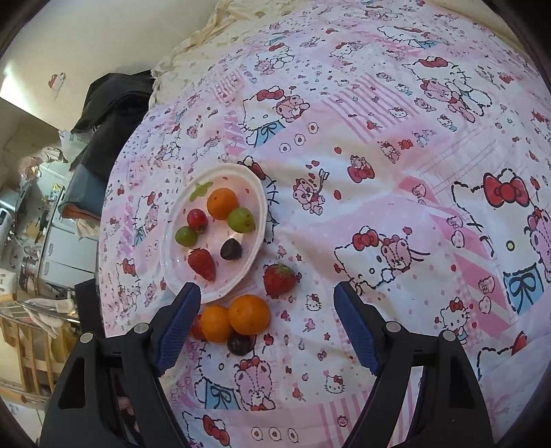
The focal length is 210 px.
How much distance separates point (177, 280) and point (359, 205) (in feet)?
0.839

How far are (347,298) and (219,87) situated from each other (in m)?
0.519

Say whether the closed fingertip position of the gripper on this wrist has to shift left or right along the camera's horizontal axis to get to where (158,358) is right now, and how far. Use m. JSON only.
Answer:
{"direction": "left", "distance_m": 0.041}

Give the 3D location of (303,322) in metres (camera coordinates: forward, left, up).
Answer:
(0.181, -0.034, -0.087)

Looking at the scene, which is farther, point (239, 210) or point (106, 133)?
point (106, 133)

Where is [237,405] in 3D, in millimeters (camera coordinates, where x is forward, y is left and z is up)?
(166, 31, -187)

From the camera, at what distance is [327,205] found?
209mm

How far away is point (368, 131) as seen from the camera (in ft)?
0.603

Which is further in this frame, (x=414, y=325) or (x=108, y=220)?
(x=108, y=220)

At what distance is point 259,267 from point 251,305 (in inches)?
1.89

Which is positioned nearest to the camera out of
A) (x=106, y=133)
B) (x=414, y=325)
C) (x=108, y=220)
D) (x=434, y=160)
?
(x=414, y=325)

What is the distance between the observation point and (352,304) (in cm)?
8.8

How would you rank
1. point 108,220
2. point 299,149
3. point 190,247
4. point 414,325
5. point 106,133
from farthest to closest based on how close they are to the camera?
point 106,133
point 108,220
point 190,247
point 299,149
point 414,325

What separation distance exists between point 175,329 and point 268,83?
38.9cm

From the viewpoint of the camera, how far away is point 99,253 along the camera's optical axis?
0.424 meters

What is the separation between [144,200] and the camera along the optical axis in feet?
1.398

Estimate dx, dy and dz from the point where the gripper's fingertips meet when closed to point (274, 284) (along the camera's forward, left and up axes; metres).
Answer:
(0.066, -0.006, -0.016)

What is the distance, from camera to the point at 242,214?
0.247 metres

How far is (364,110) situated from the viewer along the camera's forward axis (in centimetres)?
19.3

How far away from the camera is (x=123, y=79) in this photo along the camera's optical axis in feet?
2.610

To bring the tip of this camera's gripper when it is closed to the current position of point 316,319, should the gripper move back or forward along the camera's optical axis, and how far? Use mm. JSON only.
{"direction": "forward", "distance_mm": 46}

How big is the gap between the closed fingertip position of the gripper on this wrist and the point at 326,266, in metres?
0.073

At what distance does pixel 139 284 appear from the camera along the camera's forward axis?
13.85 inches

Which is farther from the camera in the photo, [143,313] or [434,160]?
[143,313]

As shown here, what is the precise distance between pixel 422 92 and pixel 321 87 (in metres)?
0.142

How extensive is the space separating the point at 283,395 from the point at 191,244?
0.239 m

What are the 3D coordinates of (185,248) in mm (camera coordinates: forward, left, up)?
(315, 128, -30)
